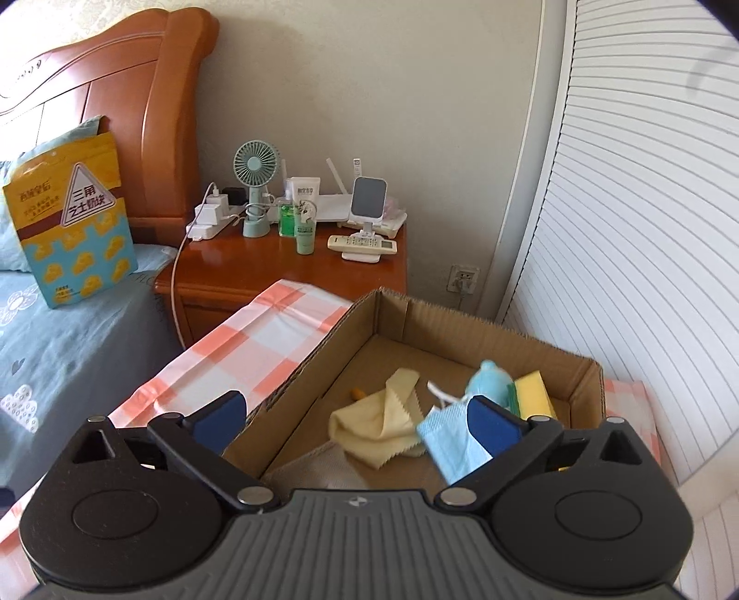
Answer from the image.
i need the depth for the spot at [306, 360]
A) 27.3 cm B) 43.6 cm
A) 27.3 cm
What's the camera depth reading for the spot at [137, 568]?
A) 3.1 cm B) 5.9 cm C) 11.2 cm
A) 3.1 cm
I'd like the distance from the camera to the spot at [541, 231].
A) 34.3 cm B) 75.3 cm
B) 75.3 cm
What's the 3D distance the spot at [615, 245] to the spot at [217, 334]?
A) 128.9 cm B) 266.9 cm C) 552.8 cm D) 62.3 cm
D) 62.3 cm
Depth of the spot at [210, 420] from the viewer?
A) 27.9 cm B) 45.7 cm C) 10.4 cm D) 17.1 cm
C) 10.4 cm
